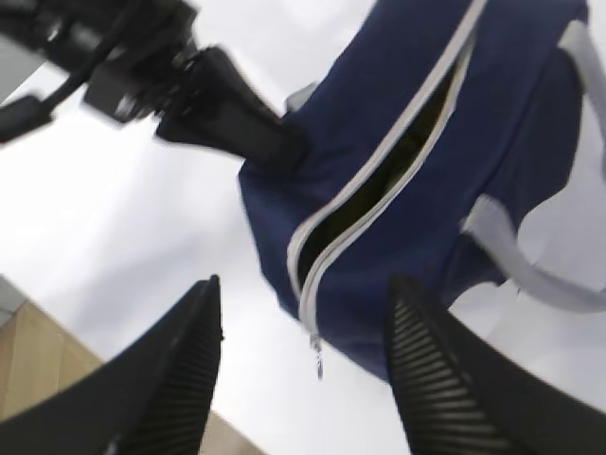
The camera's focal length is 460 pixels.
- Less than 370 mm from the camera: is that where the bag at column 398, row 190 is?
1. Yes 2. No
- 1
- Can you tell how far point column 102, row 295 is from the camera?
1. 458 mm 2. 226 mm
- 1
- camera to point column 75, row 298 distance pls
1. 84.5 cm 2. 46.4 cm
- 2
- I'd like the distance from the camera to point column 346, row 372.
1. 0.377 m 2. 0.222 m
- 1
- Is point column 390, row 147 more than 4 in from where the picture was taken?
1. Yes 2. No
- 1
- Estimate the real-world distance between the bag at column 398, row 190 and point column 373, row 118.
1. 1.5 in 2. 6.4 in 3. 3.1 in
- 1
